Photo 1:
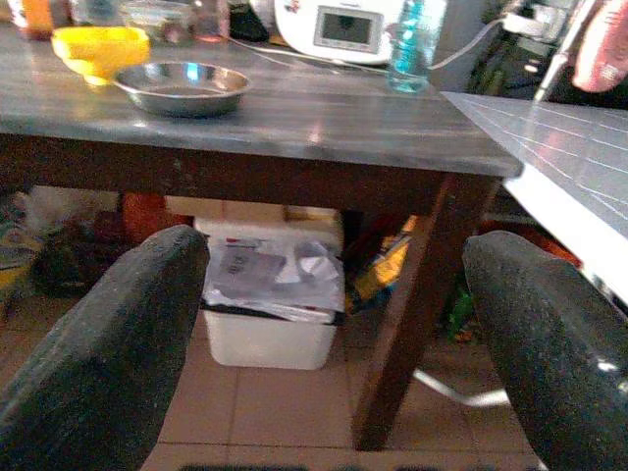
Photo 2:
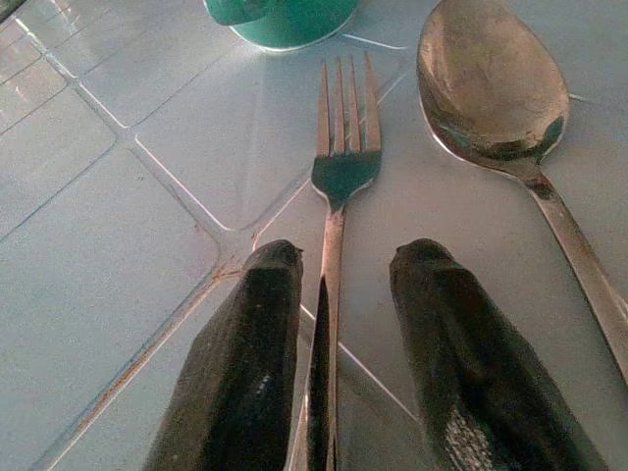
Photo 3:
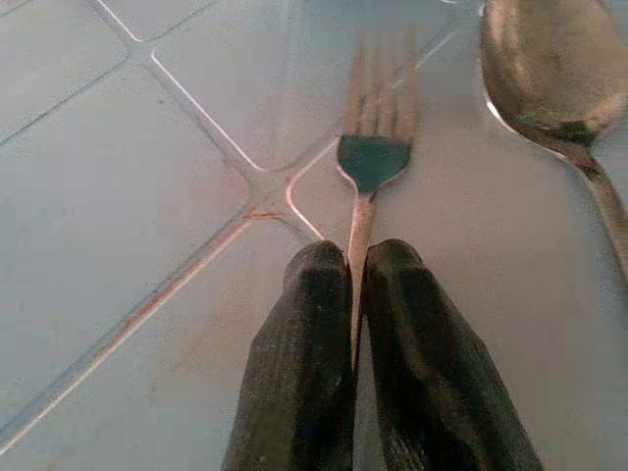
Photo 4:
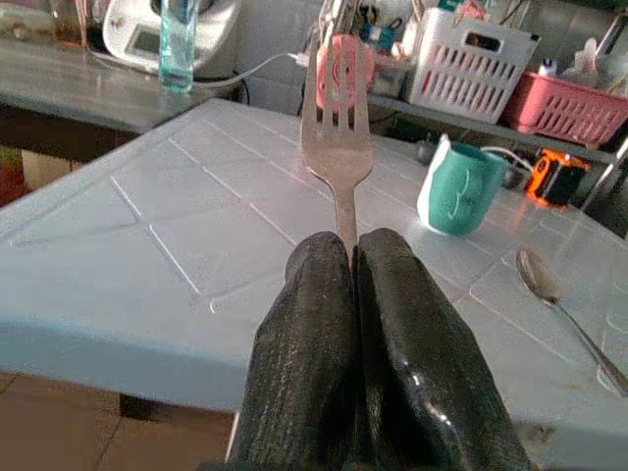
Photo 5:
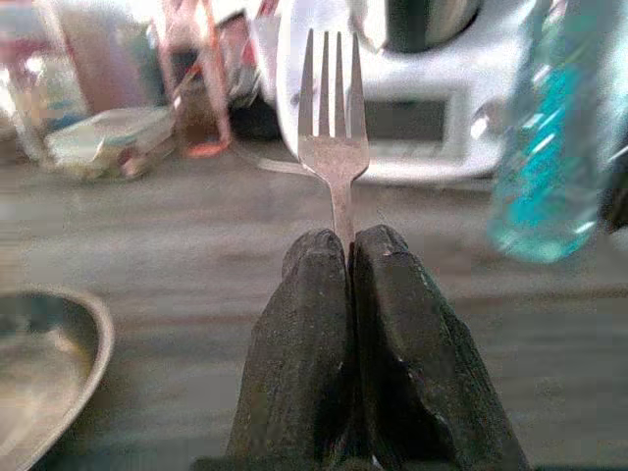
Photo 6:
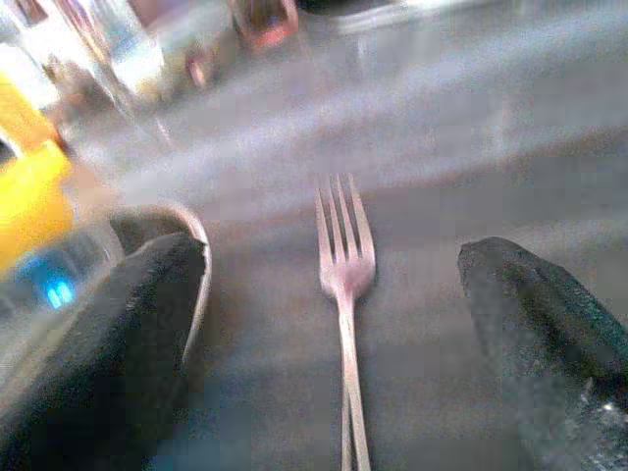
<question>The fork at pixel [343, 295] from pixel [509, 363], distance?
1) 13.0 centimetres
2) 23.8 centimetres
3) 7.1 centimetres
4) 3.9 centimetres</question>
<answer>3)</answer>
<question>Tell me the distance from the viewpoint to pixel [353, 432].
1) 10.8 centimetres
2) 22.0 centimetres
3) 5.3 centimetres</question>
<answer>1)</answer>
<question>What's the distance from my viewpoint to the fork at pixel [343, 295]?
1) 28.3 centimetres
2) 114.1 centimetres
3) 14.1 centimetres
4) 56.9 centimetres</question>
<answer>3)</answer>
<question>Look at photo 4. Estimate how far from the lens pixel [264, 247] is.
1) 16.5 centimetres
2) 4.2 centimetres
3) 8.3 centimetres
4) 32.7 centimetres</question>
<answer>4)</answer>
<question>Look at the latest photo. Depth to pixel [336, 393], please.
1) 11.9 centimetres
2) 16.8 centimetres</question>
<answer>1)</answer>
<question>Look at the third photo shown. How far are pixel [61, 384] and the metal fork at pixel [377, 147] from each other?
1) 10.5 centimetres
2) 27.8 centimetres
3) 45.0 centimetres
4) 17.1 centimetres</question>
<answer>1)</answer>
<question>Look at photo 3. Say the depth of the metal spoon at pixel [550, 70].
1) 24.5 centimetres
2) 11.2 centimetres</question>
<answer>2)</answer>
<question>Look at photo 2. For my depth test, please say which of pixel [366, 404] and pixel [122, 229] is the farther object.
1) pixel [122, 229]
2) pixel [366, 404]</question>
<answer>1)</answer>
